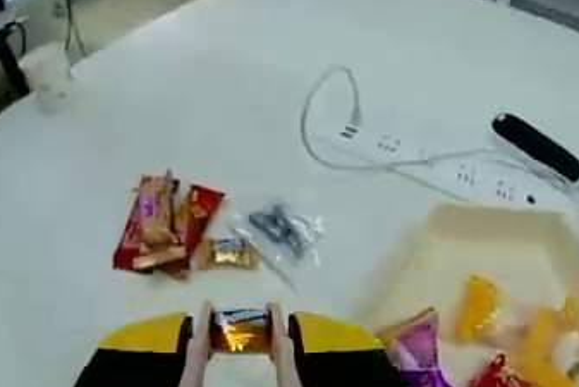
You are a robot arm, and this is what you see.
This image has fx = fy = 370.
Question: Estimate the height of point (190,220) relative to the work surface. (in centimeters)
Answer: Point (190,220) is 1.5 cm above the work surface.

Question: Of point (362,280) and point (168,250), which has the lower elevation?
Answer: The one that's lower is point (362,280).

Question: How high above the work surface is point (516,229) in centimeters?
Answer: Relative to the work surface, the height of point (516,229) is 2.0 cm.

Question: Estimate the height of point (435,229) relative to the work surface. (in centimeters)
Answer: Point (435,229) is 2.1 cm above the work surface.

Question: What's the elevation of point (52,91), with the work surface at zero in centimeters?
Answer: Point (52,91) is 3.2 cm above the work surface.

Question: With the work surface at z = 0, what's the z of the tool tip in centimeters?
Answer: The fingertips are 11.4 cm off the work surface.

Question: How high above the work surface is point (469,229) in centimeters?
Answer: Relative to the work surface, the height of point (469,229) is 1.9 cm.

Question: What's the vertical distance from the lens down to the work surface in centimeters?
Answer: The lens's height over the work surface is 24.0 cm.

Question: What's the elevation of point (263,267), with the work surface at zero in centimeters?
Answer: Point (263,267) is 0.0 cm above the work surface.

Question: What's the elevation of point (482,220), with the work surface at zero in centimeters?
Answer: Measured up from the work surface, point (482,220) is at 2.4 cm.

